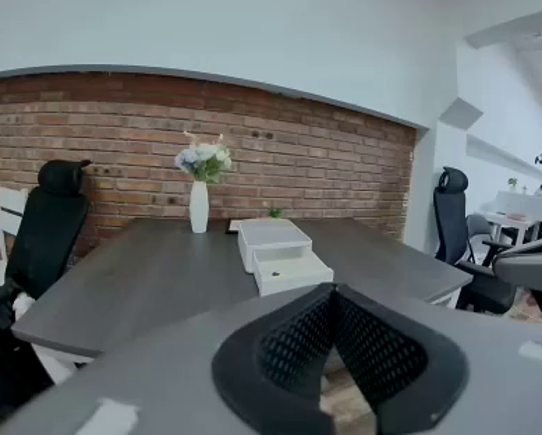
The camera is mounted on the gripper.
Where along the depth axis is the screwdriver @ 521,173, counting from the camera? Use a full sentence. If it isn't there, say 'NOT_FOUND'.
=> NOT_FOUND
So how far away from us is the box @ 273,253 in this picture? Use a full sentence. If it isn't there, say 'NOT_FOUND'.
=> From the viewpoint of this photo, the box @ 273,253 is 638 mm away.
